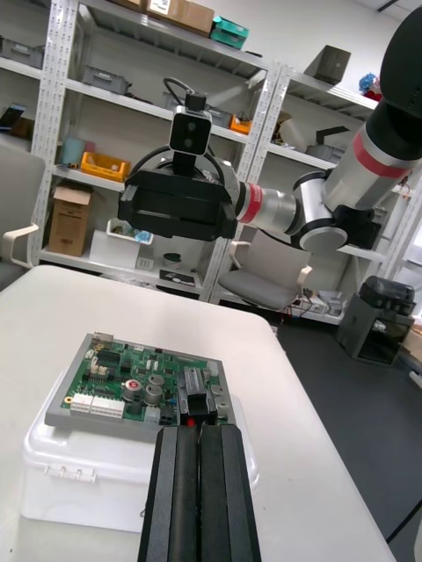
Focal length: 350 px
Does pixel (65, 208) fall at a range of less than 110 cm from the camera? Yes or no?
No
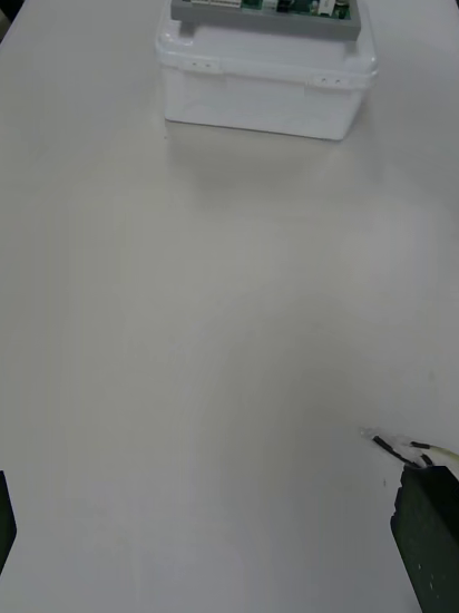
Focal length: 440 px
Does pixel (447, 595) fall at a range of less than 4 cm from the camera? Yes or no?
No
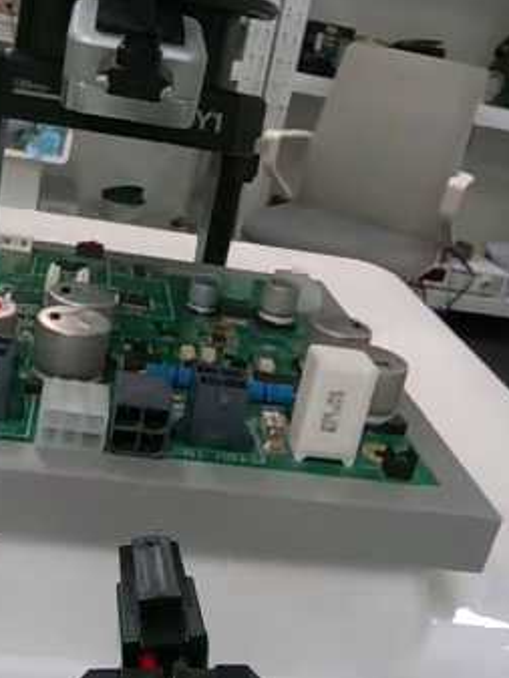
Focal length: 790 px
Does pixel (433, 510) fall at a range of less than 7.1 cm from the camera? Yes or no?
No
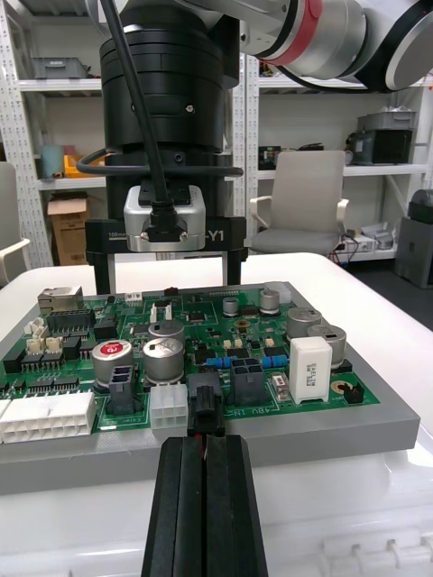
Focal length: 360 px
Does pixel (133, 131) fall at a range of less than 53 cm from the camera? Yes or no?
Yes
